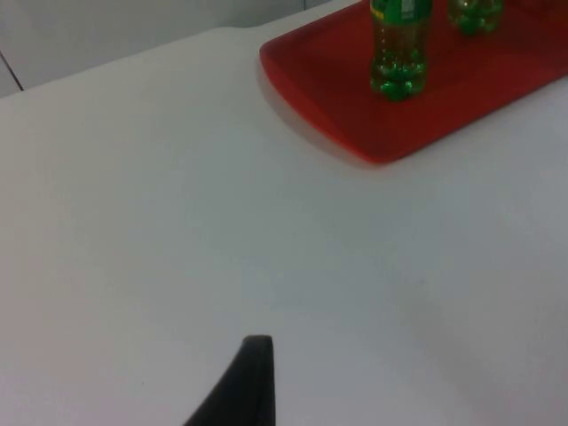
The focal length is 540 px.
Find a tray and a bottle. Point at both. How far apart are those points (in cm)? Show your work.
Tray: pixel (316, 66), depth ~ 65.8 cm
Bottle: pixel (399, 67), depth ~ 57.5 cm
Offset in the image plane ~ 8.7 cm
Depth offset = 65.8 - 57.5 = 8.3 cm
Total distance = sqrt(offset in the image plane**2 + depth offset**2) = sqrt(8.7**2 + 8.3**2) = 12.0 cm
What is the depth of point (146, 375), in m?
0.431
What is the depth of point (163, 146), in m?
0.603
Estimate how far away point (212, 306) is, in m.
0.464
